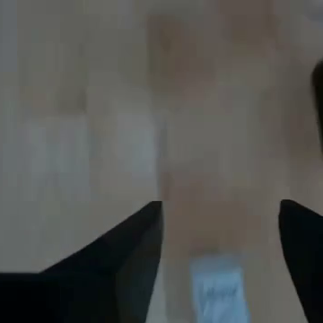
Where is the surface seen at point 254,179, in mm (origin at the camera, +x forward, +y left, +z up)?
(183, -60, -12)

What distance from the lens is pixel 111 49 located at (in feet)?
0.650

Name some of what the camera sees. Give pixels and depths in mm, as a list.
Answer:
- charger (215, 289): 148 mm

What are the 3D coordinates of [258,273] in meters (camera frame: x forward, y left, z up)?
(0.176, -0.061, -0.070)

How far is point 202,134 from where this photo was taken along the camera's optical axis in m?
0.188

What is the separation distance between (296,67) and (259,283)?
0.475 feet

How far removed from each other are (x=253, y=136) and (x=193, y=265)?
0.298 feet

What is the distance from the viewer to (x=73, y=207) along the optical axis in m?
0.188

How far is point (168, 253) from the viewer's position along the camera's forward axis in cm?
18.1

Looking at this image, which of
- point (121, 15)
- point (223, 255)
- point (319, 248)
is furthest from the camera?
point (121, 15)

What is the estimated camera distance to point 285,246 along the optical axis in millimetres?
92

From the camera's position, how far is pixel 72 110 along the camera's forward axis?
0.195 metres

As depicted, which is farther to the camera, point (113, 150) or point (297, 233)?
point (113, 150)

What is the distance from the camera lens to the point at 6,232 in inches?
7.41

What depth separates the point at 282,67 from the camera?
190 millimetres

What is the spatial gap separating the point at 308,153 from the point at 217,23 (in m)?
0.107

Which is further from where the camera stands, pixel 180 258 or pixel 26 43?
pixel 26 43

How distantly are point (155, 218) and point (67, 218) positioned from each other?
0.374 feet
